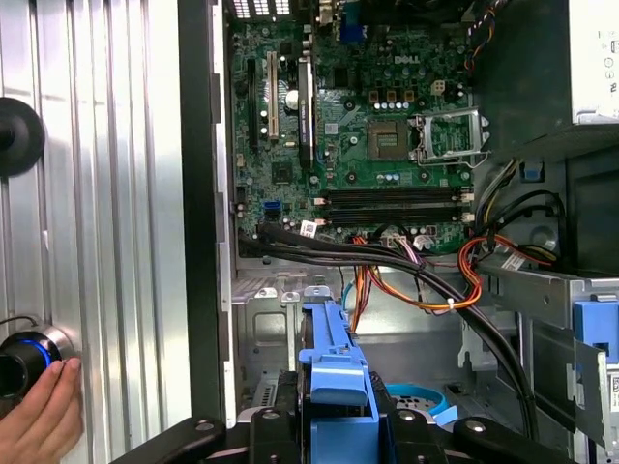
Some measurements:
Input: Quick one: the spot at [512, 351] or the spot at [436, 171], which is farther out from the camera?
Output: The spot at [436, 171].
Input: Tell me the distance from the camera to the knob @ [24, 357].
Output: Approximately 36.9 centimeters.
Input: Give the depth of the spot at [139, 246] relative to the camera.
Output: Approximately 41.2 centimeters.
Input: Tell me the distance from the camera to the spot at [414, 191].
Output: Approximately 39.1 centimeters.
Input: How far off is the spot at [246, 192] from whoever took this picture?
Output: Approximately 39.1 centimeters.
